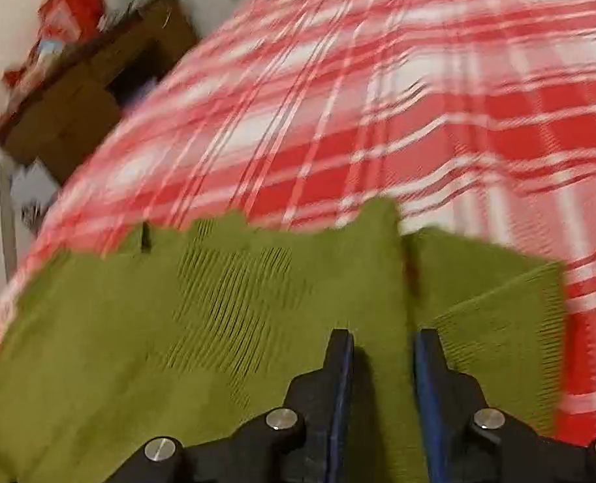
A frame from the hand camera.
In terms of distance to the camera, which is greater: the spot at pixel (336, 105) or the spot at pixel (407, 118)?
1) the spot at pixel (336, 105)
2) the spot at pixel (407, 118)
1) the spot at pixel (336, 105)
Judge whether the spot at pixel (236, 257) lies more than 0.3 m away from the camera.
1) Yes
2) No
2) No
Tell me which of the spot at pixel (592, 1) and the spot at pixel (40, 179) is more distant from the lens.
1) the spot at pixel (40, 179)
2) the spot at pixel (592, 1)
1) the spot at pixel (40, 179)
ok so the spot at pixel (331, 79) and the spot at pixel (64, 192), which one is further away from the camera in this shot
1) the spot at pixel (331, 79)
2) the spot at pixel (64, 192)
2) the spot at pixel (64, 192)
